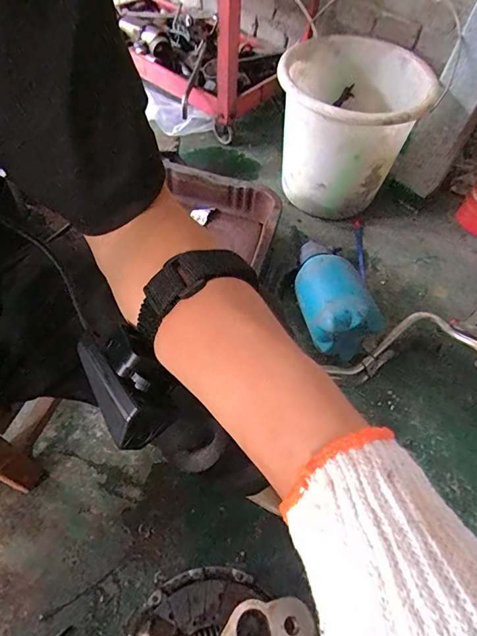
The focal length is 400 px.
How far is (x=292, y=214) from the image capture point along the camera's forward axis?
3.421 feet

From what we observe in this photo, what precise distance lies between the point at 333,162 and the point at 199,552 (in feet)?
2.547

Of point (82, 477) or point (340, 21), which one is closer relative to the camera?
point (82, 477)

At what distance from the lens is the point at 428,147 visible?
90.7 cm

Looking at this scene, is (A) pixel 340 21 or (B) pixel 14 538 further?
(A) pixel 340 21

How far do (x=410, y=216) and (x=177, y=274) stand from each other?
96.4 centimetres

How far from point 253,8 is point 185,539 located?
4.524 ft

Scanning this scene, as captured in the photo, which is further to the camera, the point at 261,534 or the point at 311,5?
the point at 311,5

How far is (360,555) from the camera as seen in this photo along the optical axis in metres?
0.100

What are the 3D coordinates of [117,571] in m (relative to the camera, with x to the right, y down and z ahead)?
(-0.179, 0.376, 0.599)

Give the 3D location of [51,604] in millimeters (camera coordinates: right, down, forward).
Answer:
(-263, 405, 571)

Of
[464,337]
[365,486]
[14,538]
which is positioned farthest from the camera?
[464,337]

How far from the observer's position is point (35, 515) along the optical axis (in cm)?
63.5

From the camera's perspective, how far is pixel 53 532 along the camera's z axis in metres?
0.624

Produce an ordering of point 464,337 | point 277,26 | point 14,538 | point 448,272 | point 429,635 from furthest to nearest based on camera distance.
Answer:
point 277,26, point 448,272, point 464,337, point 14,538, point 429,635

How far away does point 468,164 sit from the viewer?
1079 mm

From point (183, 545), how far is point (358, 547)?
60.7cm

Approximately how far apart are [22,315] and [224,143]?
3.049 ft

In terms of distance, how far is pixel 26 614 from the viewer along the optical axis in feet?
1.845

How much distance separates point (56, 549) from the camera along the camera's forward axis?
61.2cm

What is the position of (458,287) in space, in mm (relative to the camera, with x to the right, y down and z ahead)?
(506, -71, 933)

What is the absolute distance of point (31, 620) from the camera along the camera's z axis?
0.558 m
